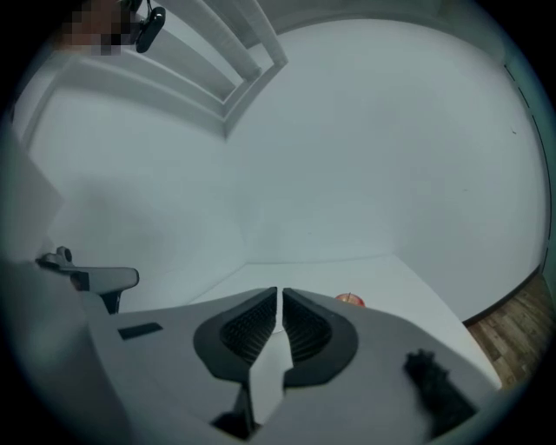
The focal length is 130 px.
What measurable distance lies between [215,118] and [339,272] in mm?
1128

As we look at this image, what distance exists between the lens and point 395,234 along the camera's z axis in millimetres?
473

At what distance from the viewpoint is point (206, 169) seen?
618mm

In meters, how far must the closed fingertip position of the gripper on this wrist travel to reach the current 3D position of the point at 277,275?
0.494

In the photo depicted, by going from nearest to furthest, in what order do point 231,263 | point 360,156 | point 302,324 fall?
point 302,324 → point 360,156 → point 231,263

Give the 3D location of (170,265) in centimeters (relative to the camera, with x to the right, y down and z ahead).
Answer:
(-40.8, 16.6, 39.9)

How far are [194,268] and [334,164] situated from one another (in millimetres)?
772

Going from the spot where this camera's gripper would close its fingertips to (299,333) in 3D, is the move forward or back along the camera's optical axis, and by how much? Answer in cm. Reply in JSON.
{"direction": "back", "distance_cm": 2.9}

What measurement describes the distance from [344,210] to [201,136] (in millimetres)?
836

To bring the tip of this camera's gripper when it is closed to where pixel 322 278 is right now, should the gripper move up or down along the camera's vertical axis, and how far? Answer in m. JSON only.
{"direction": "down", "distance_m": 0.165}

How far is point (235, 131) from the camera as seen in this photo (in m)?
0.721

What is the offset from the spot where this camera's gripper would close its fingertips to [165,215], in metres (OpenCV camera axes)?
(-0.428, -0.078, 0.305)

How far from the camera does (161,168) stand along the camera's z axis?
0.399 m

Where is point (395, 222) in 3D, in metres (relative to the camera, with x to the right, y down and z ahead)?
(0.517, 0.006, 0.470)

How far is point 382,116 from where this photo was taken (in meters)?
0.420

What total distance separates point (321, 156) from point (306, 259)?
1.670 feet

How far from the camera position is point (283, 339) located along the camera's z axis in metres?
0.238

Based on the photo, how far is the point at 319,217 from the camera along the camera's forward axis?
0.600 metres

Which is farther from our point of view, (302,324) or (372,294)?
(372,294)

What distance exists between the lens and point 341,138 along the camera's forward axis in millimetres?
514

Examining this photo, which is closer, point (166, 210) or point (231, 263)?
point (166, 210)

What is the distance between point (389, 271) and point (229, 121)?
119.3 cm

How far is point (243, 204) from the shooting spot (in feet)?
2.457

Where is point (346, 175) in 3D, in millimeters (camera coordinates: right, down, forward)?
(300, -208, 531)

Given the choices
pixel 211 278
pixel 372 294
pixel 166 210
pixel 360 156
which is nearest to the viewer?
pixel 372 294

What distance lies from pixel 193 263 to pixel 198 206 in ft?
0.855

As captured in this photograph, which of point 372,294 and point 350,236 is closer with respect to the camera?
point 372,294
